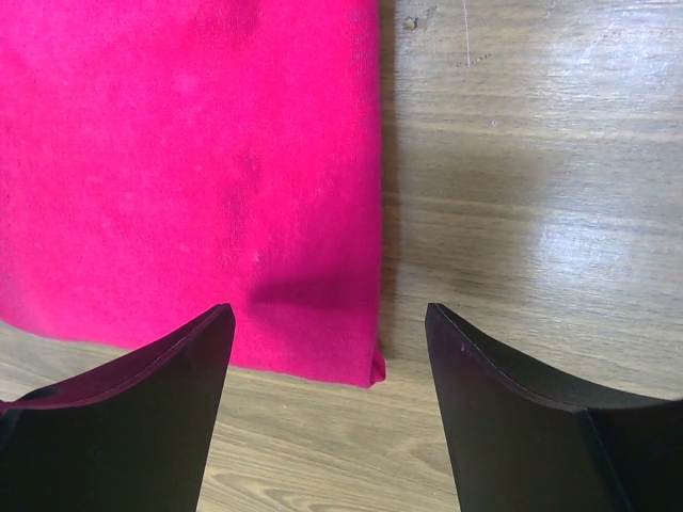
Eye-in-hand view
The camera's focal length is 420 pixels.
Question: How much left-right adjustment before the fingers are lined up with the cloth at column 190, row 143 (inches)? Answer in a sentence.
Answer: The arm's lateral step to align the jaws with the cloth at column 190, row 143 is 2.0 inches to the left.

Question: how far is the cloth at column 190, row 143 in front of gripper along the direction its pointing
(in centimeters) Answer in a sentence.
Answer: Moving straight along its axis, the tool tip reaches the level of the cloth at column 190, row 143 after 5.3 centimeters.

